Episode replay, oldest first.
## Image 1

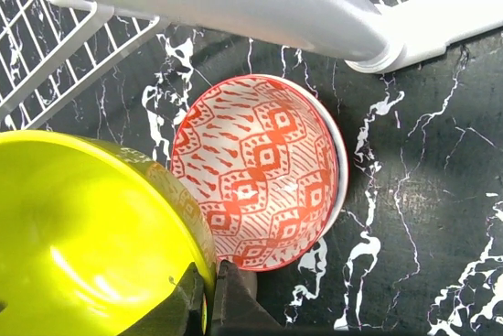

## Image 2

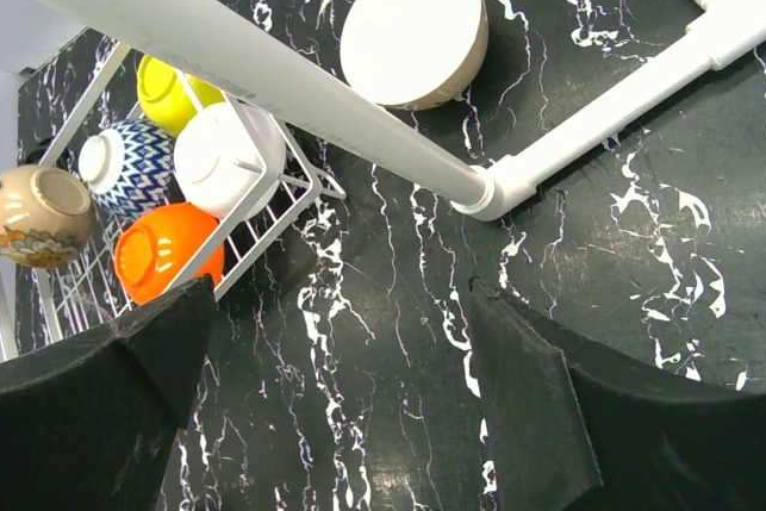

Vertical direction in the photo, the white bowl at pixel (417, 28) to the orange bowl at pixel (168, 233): down.
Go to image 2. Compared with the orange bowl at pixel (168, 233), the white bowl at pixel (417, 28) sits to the right in the photo.
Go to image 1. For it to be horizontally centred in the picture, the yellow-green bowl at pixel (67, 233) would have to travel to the right.
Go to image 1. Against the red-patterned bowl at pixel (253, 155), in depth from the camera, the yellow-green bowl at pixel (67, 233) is closer.
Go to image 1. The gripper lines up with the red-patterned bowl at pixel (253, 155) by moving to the right.
